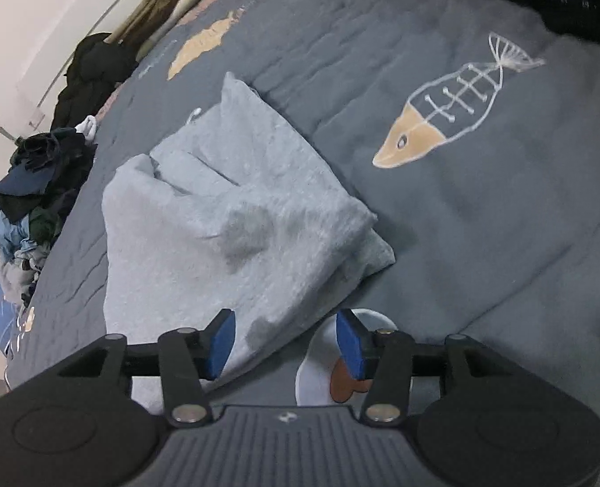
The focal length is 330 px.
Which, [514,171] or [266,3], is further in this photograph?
[266,3]

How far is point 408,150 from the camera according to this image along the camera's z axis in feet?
0.615

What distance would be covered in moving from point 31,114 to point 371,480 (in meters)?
2.195

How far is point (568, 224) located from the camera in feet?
0.365

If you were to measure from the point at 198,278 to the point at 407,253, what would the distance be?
0.411 feet

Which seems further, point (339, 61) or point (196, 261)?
point (339, 61)

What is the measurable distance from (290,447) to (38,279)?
2.887 feet

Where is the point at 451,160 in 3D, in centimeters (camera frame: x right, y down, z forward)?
(8.4, -4.5, 16.5)

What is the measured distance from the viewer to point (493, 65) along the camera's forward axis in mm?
166

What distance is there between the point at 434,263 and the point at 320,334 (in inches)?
2.75

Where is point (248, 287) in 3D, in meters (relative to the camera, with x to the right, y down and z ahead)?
(-0.029, 0.025, 0.183)

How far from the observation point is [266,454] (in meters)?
0.048

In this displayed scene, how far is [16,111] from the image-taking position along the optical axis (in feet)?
4.248

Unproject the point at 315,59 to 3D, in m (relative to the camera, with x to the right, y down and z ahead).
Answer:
(0.017, -0.186, 0.297)

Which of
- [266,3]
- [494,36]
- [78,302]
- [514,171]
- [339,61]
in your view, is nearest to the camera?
[514,171]

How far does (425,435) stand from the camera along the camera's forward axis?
5.1 centimetres

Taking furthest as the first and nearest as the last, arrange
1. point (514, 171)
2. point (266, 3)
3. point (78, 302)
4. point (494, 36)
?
point (266, 3) > point (78, 302) > point (494, 36) > point (514, 171)

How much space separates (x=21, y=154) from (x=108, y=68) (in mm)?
631

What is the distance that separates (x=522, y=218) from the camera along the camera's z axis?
12.8cm

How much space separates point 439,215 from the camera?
0.522ft

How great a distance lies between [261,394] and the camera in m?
0.175

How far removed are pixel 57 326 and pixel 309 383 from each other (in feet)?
1.544

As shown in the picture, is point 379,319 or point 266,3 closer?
point 379,319
